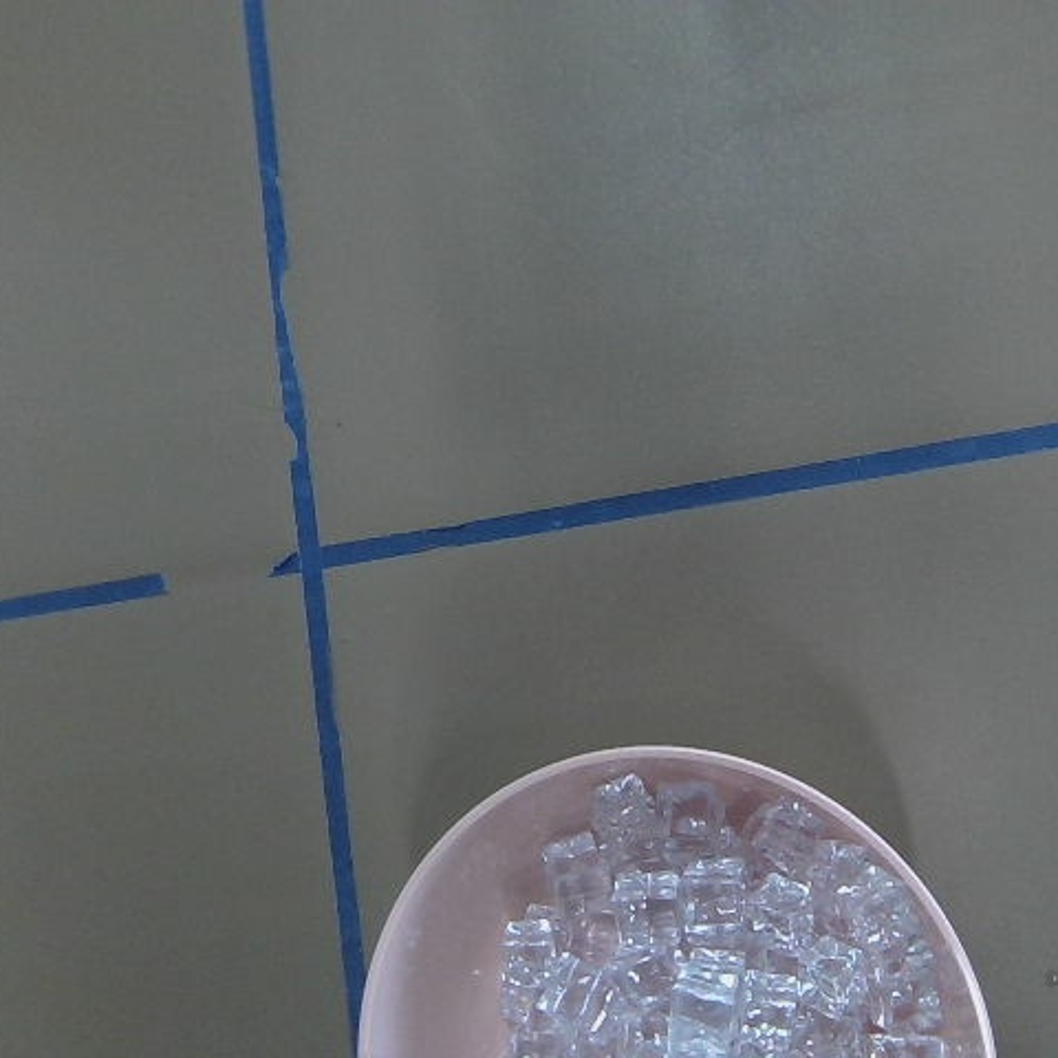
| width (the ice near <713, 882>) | 2 centimetres |
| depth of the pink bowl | 36 centimetres |
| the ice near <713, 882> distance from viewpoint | 38 centimetres |
